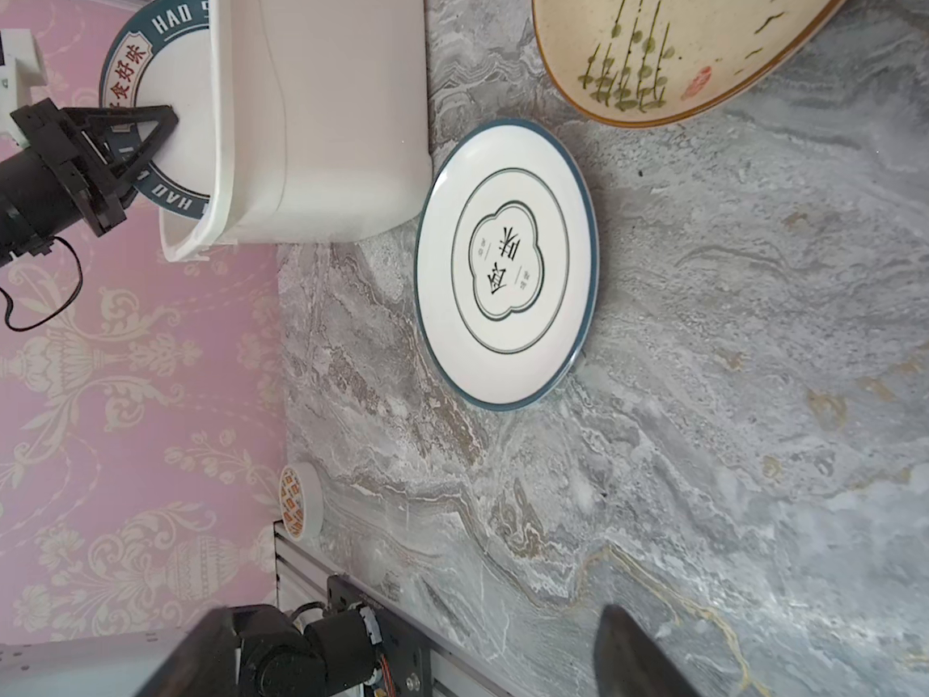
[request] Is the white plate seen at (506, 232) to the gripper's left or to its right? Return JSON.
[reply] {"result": "right"}
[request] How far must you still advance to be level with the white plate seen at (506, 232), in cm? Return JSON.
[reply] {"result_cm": 30.0}
